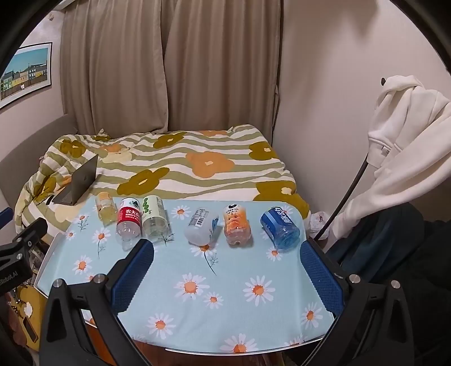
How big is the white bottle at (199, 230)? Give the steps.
Real size ≈ 8.7 cm
Edge pixels: (193, 243), (210, 210)
Apparent size = √((210 − 193)² + (243 − 210)²) = 37 px
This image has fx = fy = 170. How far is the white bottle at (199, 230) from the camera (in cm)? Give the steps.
Depth = focal length × real size ÷ apparent size = 170 × 8.7 ÷ 37 = 40.0 cm
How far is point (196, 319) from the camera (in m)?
0.25
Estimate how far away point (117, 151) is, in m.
1.11
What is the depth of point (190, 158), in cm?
101.3
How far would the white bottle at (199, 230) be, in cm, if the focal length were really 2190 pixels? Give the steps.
Depth = focal length × real size ÷ apparent size = 2190 × 8.7 ÷ 37 = 514.9 cm
